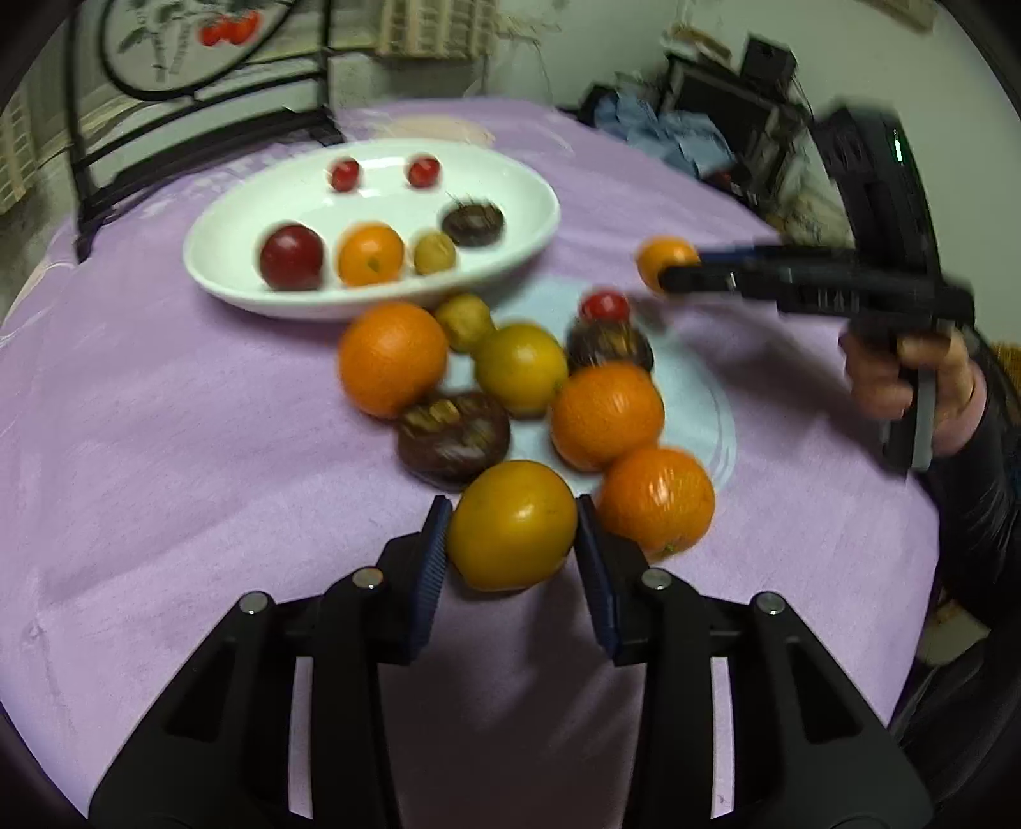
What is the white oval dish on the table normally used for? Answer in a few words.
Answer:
Holding or serving food
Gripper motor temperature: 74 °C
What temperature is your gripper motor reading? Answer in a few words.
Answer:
74 °C
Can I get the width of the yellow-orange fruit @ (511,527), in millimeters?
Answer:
about 36 millimeters
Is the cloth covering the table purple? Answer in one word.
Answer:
Yes
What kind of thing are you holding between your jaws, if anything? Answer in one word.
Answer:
Fruit
